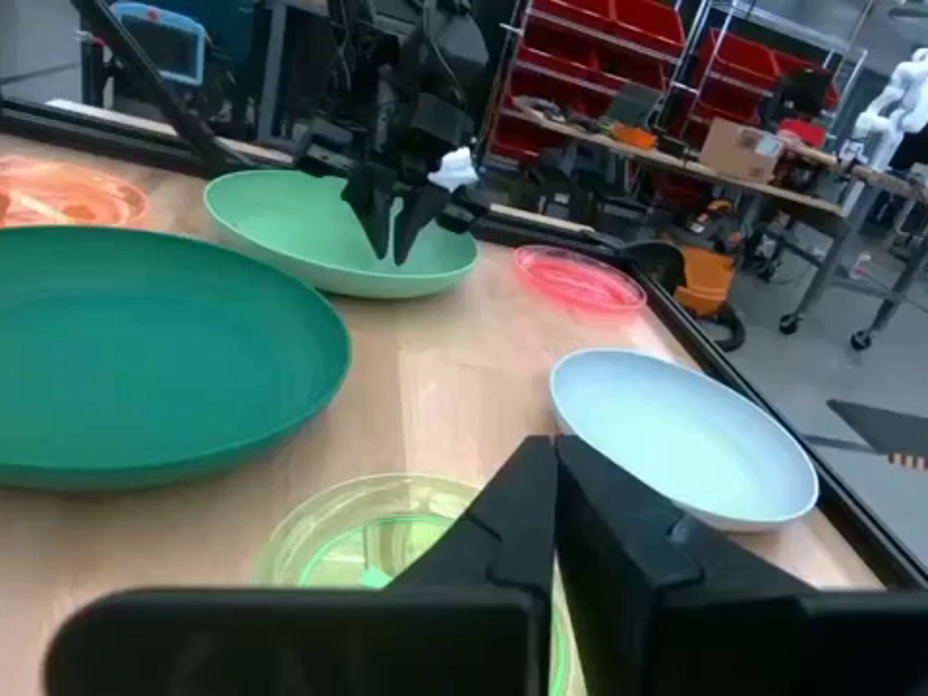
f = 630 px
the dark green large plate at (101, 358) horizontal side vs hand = left
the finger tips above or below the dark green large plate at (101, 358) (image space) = below
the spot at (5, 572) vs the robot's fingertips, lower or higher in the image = lower
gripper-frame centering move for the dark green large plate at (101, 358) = 210 mm left; 59 mm down
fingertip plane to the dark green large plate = 200 mm
